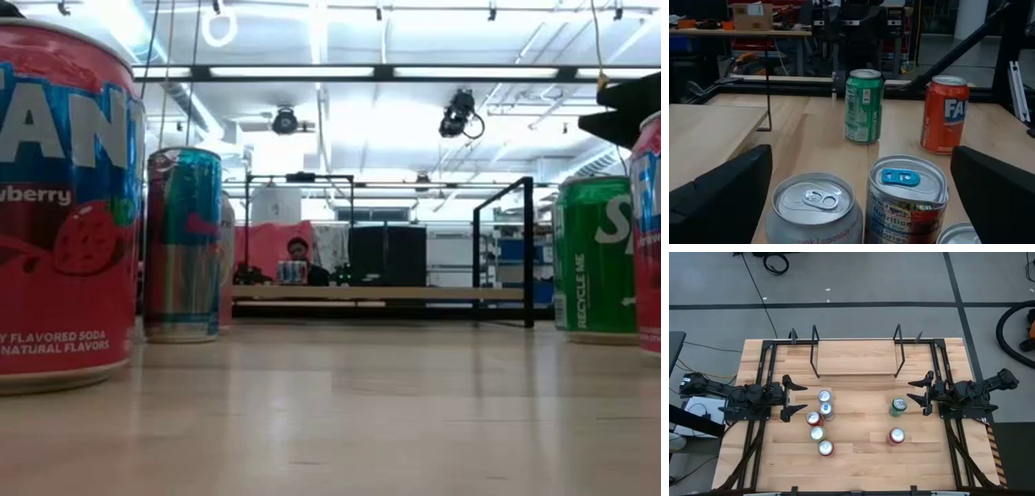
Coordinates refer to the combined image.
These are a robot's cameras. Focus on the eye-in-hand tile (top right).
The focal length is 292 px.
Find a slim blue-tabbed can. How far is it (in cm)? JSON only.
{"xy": [906, 209], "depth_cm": 17.5}
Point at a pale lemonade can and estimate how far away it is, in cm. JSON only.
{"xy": [815, 225], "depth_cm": 17.2}
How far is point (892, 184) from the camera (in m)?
0.190
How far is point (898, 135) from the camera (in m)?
0.556
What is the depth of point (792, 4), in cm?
372.5
